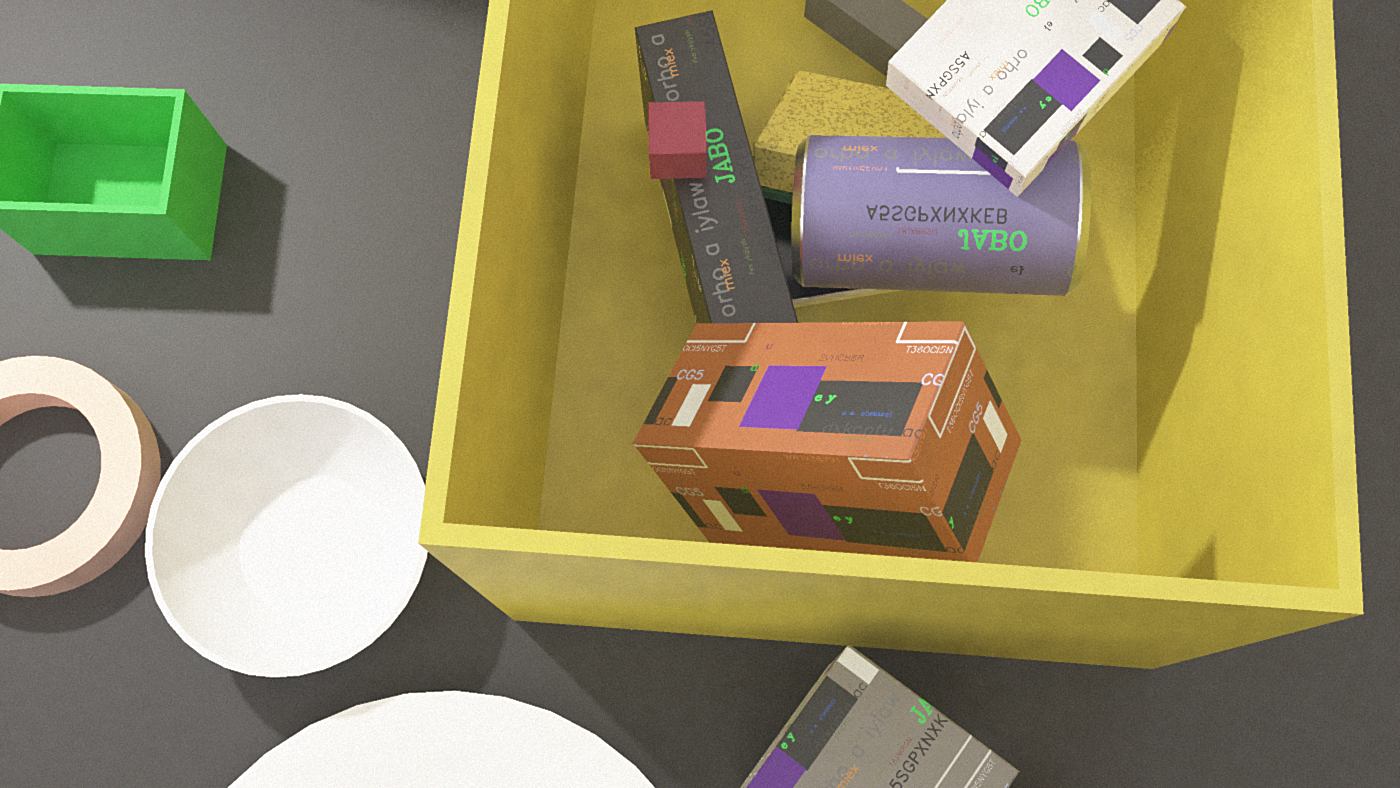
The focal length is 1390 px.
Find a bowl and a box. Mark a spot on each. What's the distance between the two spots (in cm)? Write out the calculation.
Bowl: pixel (286, 535), depth: about 66.7 cm
Box: pixel (730, 190), depth: about 61.2 cm
Offset across the image: about 26.4 cm
Depth offset = 66.7 - 61.2 = 5.5 cm
Total distance = sqrt(offset across the image^2 + depth offset^2) = sqrt(26.4^2 + 5.5^2) = 27.0 cm
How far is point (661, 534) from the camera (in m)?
0.666
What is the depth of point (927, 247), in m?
0.578
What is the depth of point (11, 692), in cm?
65.2
